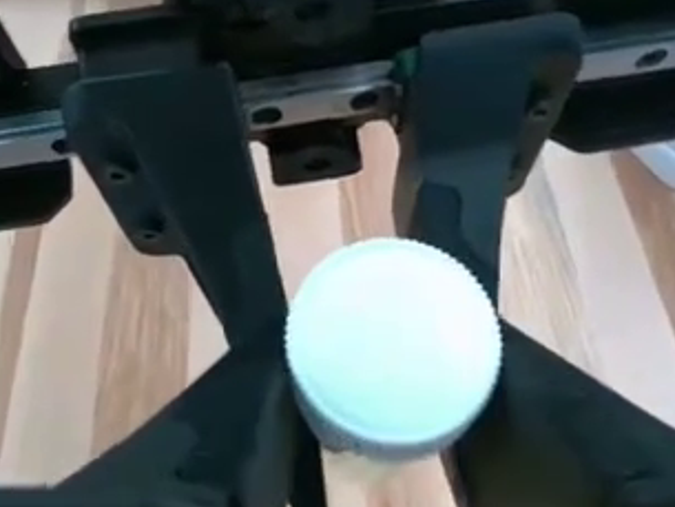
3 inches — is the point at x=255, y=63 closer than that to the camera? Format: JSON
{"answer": false}

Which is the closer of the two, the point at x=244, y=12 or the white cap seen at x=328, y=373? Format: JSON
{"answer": "white cap seen at x=328, y=373"}

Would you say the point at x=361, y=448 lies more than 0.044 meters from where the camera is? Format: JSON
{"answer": true}

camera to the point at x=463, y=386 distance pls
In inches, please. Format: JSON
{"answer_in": 3.3}

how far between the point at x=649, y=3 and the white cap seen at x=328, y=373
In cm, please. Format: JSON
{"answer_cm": 9.9}

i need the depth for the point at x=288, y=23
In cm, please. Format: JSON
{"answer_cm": 12.9}

